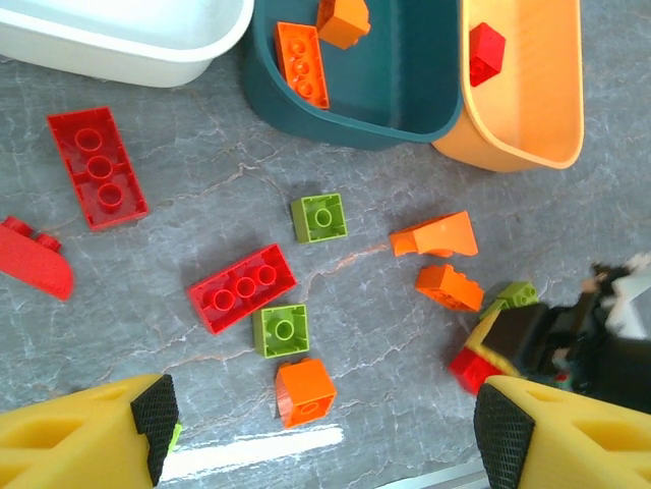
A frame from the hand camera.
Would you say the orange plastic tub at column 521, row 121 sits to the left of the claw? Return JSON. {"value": false}
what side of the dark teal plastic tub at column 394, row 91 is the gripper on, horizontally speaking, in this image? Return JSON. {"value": "left"}
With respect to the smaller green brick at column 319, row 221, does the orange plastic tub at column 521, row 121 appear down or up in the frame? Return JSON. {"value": "up"}
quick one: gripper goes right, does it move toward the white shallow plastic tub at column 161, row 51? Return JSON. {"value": false}
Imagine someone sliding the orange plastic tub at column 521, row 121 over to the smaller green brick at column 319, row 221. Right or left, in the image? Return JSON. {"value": "left"}
